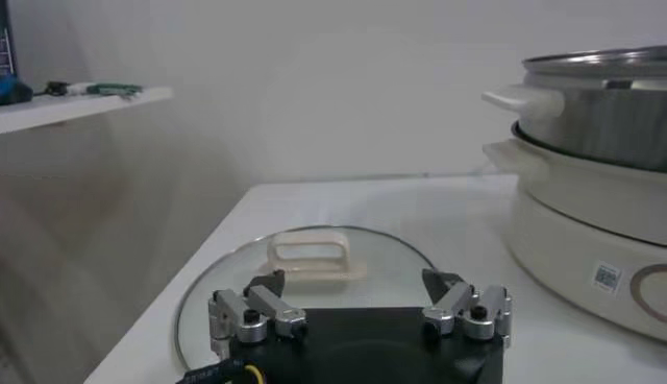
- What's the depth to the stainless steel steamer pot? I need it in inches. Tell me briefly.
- Approximately 10.0 inches.
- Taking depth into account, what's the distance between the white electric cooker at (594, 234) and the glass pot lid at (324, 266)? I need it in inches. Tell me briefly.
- My estimate is 9.7 inches.
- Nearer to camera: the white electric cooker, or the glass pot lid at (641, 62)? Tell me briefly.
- Looks like the glass pot lid.
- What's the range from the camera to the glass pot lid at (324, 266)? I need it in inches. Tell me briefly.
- Close to 14.3 inches.
